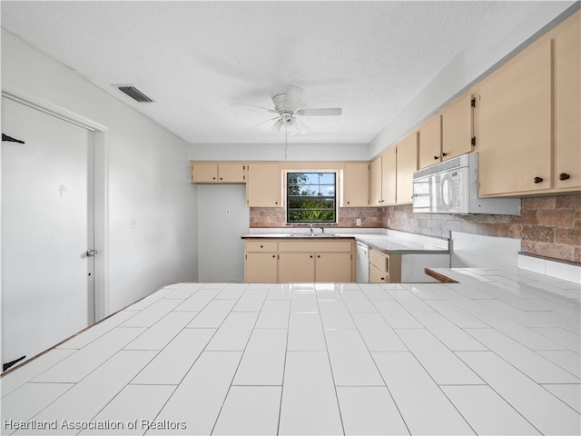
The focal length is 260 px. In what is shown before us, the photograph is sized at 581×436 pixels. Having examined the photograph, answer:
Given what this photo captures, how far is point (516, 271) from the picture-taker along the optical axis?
66.9 inches

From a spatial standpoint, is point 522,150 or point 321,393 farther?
point 522,150

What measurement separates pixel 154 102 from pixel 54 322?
2114mm

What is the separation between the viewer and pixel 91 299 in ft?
7.61

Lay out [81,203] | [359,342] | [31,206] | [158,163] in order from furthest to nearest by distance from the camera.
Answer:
[158,163], [81,203], [31,206], [359,342]

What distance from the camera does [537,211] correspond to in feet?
5.34

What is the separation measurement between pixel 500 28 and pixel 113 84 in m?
2.82

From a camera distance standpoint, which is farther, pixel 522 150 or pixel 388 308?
pixel 522 150

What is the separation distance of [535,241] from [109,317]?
92.0 inches

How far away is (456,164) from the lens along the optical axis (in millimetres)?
1809

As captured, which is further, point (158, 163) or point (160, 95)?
point (158, 163)

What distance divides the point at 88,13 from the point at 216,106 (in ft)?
4.34

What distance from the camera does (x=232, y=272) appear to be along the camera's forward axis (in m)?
4.57

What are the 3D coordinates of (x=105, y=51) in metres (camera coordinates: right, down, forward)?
(-1.28, -1.15, 1.81)

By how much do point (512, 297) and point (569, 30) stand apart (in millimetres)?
1165

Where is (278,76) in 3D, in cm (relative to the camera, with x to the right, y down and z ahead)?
(-10, -115, 212)

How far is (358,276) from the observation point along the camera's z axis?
3738mm

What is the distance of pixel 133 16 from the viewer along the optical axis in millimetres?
1493

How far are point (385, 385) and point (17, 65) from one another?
8.53 ft

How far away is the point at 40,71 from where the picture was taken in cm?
180

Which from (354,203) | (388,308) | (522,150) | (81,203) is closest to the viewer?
(388,308)

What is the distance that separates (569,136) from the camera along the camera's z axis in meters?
1.10

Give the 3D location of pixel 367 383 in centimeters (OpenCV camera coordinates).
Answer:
(18, 38, 60)
